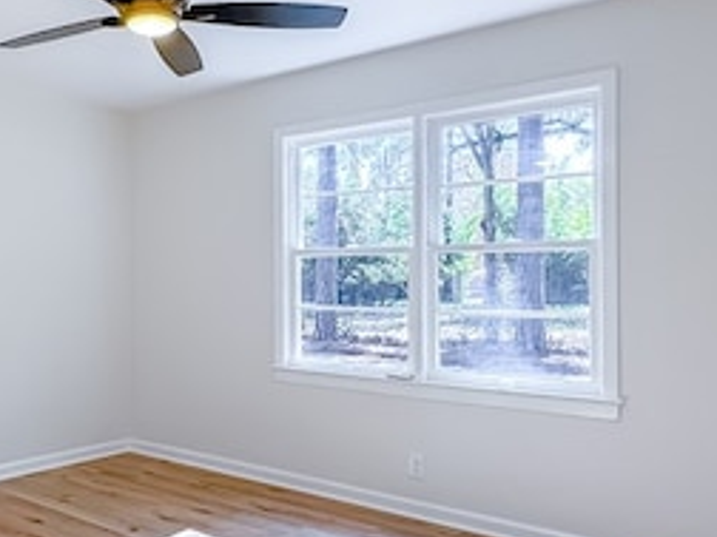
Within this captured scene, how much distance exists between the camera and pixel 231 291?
5094mm

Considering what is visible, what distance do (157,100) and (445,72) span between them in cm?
206

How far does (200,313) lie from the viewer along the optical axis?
5.24m

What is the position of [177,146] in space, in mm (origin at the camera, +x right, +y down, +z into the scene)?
(-1255, -835, 5347)

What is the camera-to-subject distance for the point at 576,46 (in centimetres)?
395

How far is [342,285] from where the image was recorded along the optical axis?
4.78 metres

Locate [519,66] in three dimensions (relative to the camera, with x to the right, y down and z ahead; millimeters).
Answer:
(718, -964, 4090)

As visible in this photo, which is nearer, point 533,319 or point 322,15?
point 322,15

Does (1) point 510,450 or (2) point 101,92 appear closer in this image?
(1) point 510,450

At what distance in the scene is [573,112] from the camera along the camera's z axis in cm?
404

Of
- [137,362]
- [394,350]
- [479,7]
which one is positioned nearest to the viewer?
[479,7]

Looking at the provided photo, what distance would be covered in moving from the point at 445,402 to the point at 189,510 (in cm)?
148

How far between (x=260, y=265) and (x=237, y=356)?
0.61 meters

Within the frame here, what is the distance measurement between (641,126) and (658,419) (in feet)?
4.15

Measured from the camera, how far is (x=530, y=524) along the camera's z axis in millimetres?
4038

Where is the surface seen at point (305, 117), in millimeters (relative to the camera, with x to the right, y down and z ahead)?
(-347, -889, 4782)

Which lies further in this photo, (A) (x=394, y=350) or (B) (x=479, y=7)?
(A) (x=394, y=350)

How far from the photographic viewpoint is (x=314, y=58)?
4513 millimetres

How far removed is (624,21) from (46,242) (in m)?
3.49

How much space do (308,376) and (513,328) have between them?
123cm

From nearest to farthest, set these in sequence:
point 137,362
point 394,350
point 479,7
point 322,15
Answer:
point 322,15, point 479,7, point 394,350, point 137,362

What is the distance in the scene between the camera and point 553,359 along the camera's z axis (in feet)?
13.4

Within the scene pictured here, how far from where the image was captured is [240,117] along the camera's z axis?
16.5 ft
